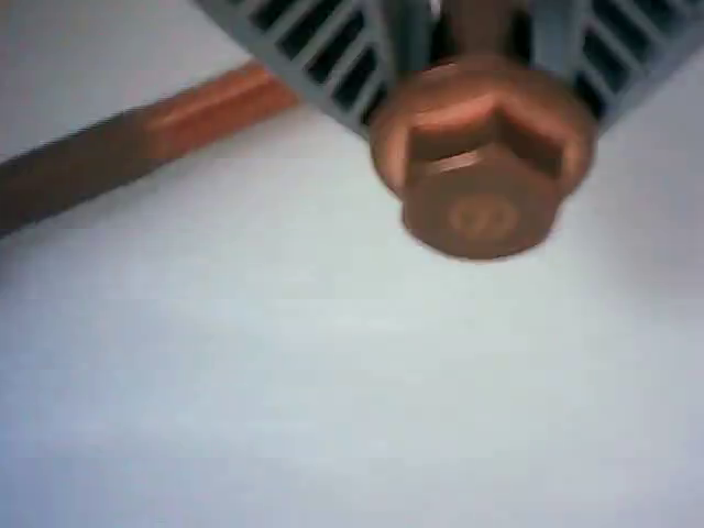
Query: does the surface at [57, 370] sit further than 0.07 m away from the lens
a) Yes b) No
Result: a
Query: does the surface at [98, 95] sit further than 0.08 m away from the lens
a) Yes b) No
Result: a
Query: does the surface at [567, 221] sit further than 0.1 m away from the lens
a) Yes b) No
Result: a
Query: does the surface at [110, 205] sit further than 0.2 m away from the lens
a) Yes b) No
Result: b
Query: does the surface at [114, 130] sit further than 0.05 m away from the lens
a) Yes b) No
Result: a
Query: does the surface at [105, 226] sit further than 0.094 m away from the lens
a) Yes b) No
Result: a
